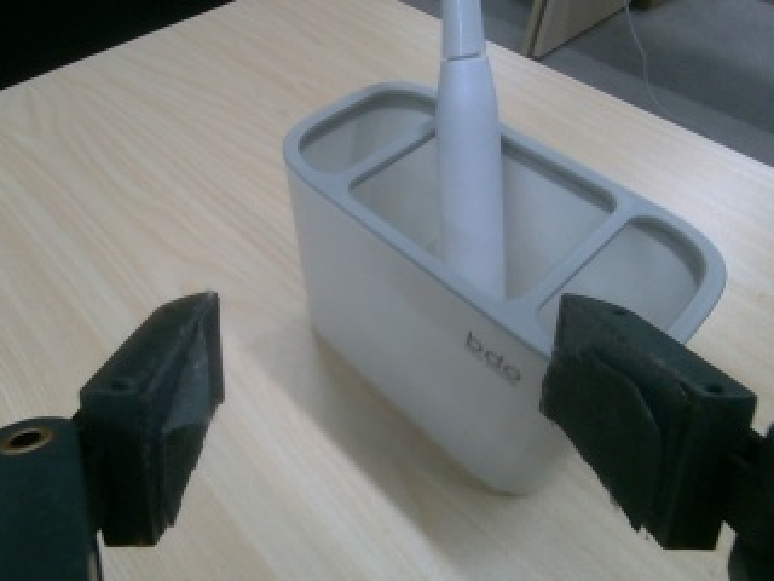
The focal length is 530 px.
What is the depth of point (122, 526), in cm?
6.9
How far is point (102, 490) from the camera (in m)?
0.067
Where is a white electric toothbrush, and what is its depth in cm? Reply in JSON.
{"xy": [468, 107], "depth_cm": 18.3}
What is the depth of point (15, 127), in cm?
39.9
